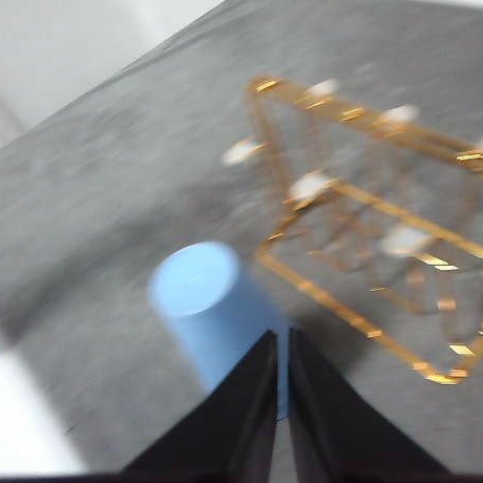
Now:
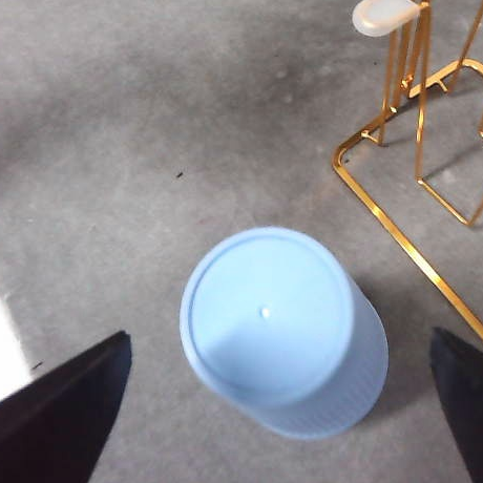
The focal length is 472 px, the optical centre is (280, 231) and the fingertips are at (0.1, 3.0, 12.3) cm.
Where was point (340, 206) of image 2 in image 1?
[264, 280]
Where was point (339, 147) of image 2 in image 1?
[259, 245]
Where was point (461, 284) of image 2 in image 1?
[351, 304]
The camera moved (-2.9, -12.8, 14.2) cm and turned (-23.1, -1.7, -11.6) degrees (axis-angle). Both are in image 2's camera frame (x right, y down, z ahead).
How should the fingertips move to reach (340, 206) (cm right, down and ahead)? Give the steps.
Match in image 1: (264, 280)
Lens distortion: small
With the camera's turn undone = (264, 280) rotated by (23.1, 1.7, 11.6) degrees = (288, 83)
Disparity in y = 83 - 206 = -123 px
Pixels from centre = 83 - 231 = -148 px
Depth = (focal length · move down - pixels from centre · move ahead) / disparity = (472 · (-12.8) - (-148) · 14.2) / (-123) = (-6041.6 - (-2101.6)) / (-123) = -3940 / (-123) = 32.0 cm
Right of the camera = (x - centre x) · depth / focal length = (340 - 280) · 32.0 / 472 = 4.1 cm
Down from the camera = (y - centre y) · depth / focal length = (206 - 231) · 32.0 / 472 = -1.7 cm
Offset = (right, down, depth) - fingertips = (4.1, -1.7, 32.0) - (0.1, 3.0, 12.3) = (4.0, -4.7, 19.7) cm
Between the fingers? no
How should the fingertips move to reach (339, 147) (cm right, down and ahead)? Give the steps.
Match in image 1: (259, 245)
Lens distortion: small
With the camera's turn undone = (259, 245) rotated by (23.1, 1.7, 11.6) degrees = (290, 44)
Disparity in y = 44 - 147 = -103 px
Pixels from centre = 44 - 231 = -187 px
Depth = (focal length · move down - pixels from centre · move ahead) / disparity = (472 · (-12.8) - (-187) · 14.2) / (-103) = (-6041.6 - (-2655.4)) / (-103) = -3386.2 / (-103) = 32.9 cm
Right of the camera = (x - centre x) · depth / focal length = (339 - 280) · 32.9 / 472 = 4.1 cm
Down from the camera = (y - centre y) · depth / focal length = (147 - 231) · 32.9 / 472 = -5.9 cm
Offset = (right, down, depth) - fingertips = (4.1, -5.9, 32.9) - (0.1, 3.0, 12.3) = (4.0, -8.9, 20.6) cm
Between the fingers? no
